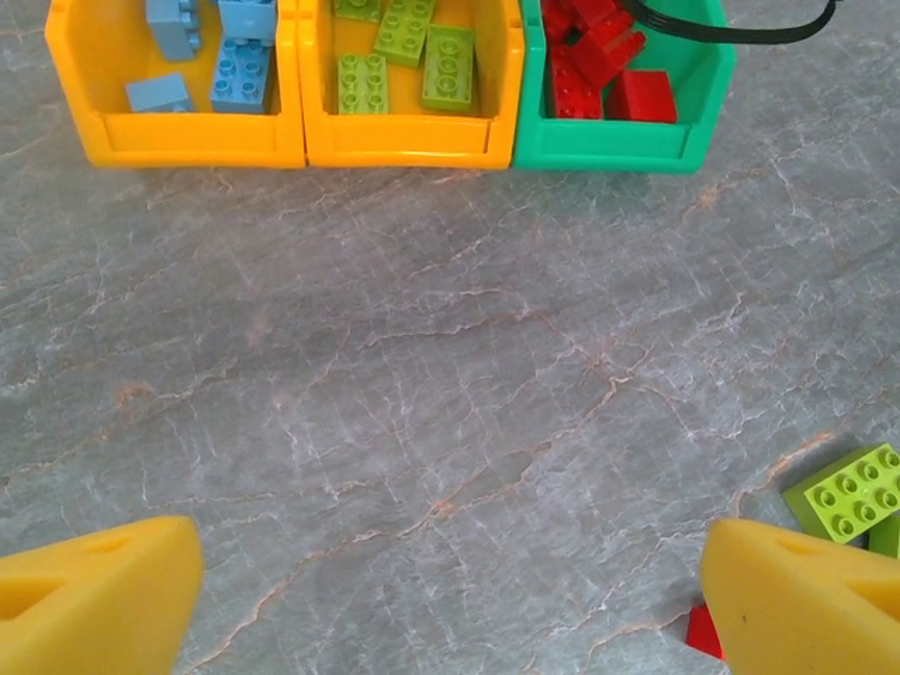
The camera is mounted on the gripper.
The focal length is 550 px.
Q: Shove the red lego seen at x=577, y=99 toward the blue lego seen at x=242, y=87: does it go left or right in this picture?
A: left
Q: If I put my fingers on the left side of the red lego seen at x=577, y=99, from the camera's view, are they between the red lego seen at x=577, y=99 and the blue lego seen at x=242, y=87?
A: yes
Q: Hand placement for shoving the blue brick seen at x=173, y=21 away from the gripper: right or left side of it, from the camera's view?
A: right
